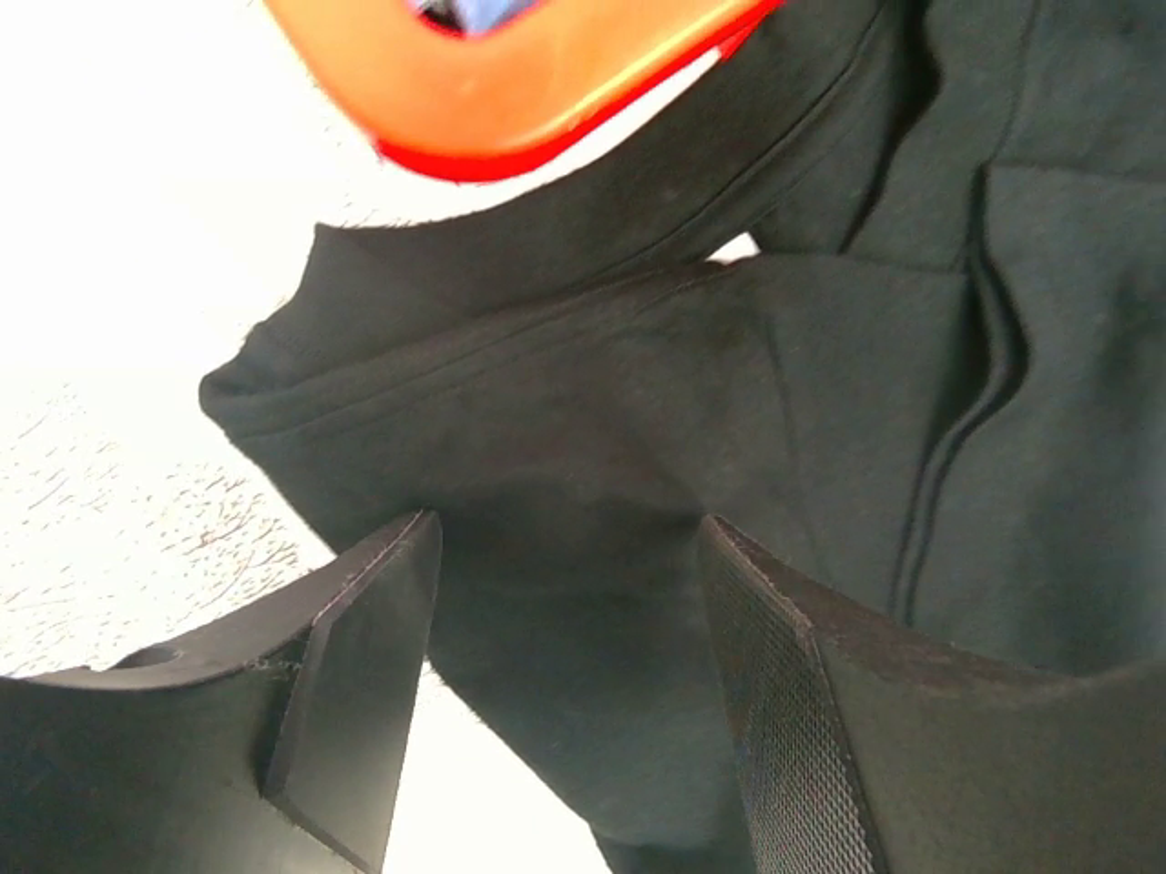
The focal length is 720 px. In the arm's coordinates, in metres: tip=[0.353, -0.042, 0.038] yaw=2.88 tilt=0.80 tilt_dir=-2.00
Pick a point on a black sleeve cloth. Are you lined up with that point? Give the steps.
Black sleeve cloth: at (602, 421)
Spot straight below the gripper: (556, 522)
Gap right in the picture ≈ 0.010 m
Gap up in the picture ≈ 0.022 m
Picture right, in the arm's axes = (cos(yaw), sin(yaw)) = (cos(2.88), sin(2.88)) = (-0.966, 0.259)
Picture up, in the arm's axes = (-sin(yaw), cos(yaw)) = (-0.259, -0.966)
Move = gap right × picture right + gap up × picture up = 0.010 × (-0.966, 0.259) + 0.022 × (-0.259, -0.966) = (-0.015, -0.019) m
New position = tip + move = (0.353, -0.042) + (-0.015, -0.019) = (0.338, -0.061) m
Length of the move = √((-0.015)² + (-0.019)²) = 0.024 m
Lined up (within 0.02 m)? 0.024 ≥ 0.02, so no
